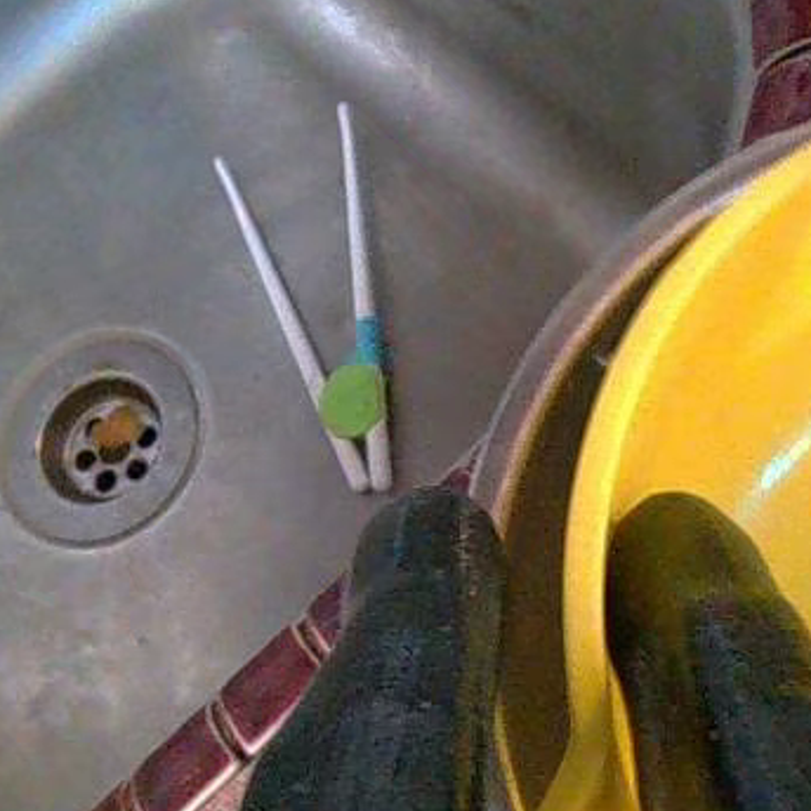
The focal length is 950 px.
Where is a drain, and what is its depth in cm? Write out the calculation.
Position in the image: (100, 430)
Edges: (97, 335), (97, 543)
Apparent size = 543 - 335 = 208 px
Actual size ~ 8.3 cm
Depth = focal length * actual size / apparent size = 950 * 8.3 / 208 = 37.9 cm
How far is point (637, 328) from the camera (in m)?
0.096
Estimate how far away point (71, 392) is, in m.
0.370
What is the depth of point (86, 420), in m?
0.367
